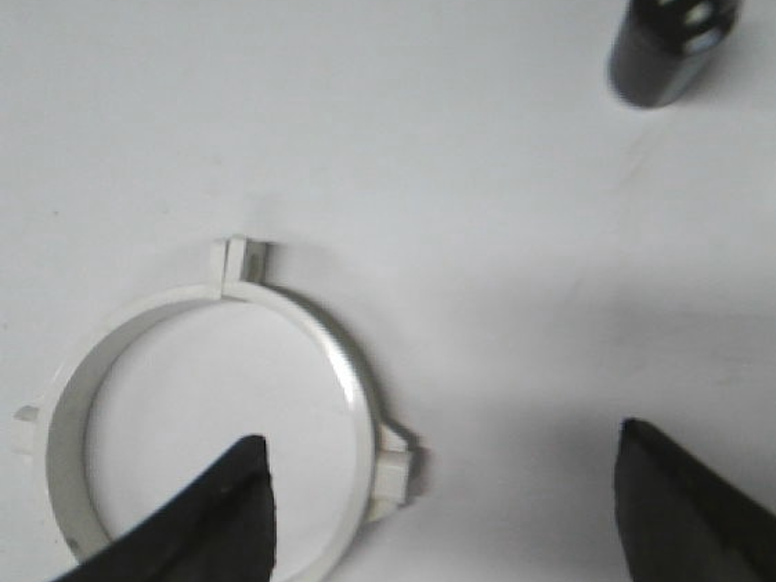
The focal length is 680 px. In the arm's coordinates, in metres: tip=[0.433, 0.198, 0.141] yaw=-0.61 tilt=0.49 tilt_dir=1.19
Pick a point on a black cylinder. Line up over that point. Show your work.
Black cylinder: at (678, 21)
Spot straight below the gripper: (495, 426)
Error right in the picture: about 0.056 m
Error up in the picture: about 0.114 m
Picture right, in the arm's axes = (cos(yaw), sin(yaw)) = (cos(-0.61), sin(-0.61)) = (0.820, -0.573)
Picture up, in the arm's axes = (-sin(yaw), cos(yaw)) = (0.573, 0.820)
Move = error right * picture right + error up * picture up = 0.056 * (0.820, -0.573) + 0.114 * (0.573, 0.820) = (0.111, 0.061) m
Goal = tip + move = (0.433, 0.198) + (0.111, 0.061) = (0.544, 0.259) m
Length of the move = sqrt(0.111^2 + 0.061^2) = 0.127 m
Already lined up (within 0.02 m)? 0.127 >= 0.02, so no
